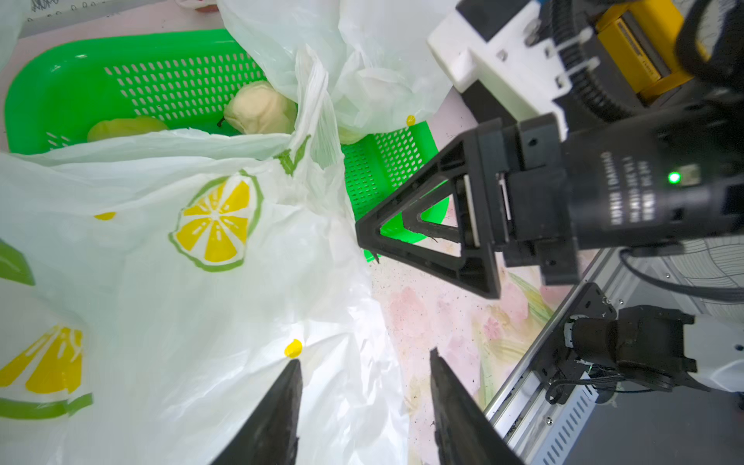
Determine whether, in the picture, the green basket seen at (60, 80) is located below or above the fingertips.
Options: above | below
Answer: above
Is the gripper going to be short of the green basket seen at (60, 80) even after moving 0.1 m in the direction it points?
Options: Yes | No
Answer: Yes
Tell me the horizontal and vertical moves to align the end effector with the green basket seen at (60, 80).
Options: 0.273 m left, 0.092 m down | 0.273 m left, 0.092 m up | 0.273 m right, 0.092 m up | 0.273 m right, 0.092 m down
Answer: 0.273 m left, 0.092 m up
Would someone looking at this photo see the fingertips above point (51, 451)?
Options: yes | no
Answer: yes
